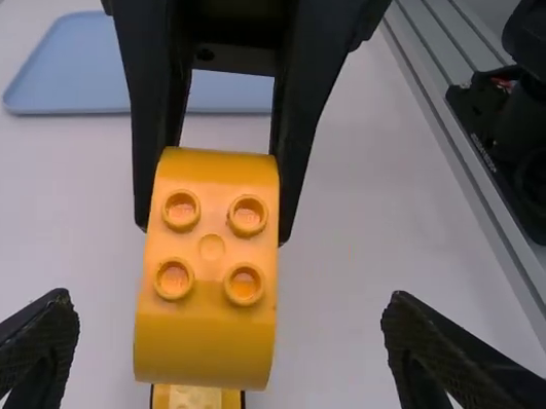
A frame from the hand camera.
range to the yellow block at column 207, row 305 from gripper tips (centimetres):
0.8
